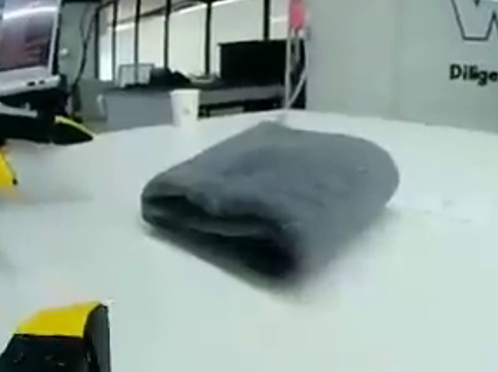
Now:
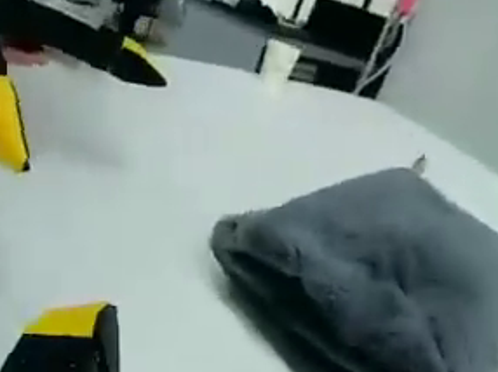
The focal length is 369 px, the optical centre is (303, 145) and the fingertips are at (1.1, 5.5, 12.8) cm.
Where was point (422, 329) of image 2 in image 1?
[256, 187]
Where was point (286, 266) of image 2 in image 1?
[176, 192]
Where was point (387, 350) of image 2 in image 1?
[239, 208]
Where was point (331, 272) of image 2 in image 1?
[202, 183]
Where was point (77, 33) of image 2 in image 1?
[23, 124]
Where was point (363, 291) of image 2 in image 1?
[221, 184]
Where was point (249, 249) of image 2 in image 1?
[154, 193]
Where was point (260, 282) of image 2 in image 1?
[165, 210]
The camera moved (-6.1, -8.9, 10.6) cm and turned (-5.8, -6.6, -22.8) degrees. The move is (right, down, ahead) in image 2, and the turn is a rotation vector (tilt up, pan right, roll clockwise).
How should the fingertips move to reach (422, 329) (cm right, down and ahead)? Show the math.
Match in image 1: (256, 187)
Lens distortion: too large to triangulate
Depth ≈ 14.5 cm
Right of the camera ≈ 5.3 cm
Down from the camera ≈ 8.3 cm
Offset = (right, down, depth) − fingertips = (5.3, 8.3, 14.5) − (1.1, 5.5, 12.8) = (4.2, 2.8, 1.7) cm
Between the fingers? no
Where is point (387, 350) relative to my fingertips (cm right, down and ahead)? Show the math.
Match in image 1: (239, 208)
Lens distortion: too large to triangulate
Depth ≈ 14.1 cm
Right of the camera ≈ 3.7 cm
Down from the camera ≈ 9.0 cm
Offset = (right, down, depth) − fingertips = (3.7, 9.0, 14.1) − (1.1, 5.5, 12.8) = (2.6, 3.5, 1.3) cm
Between the fingers? no
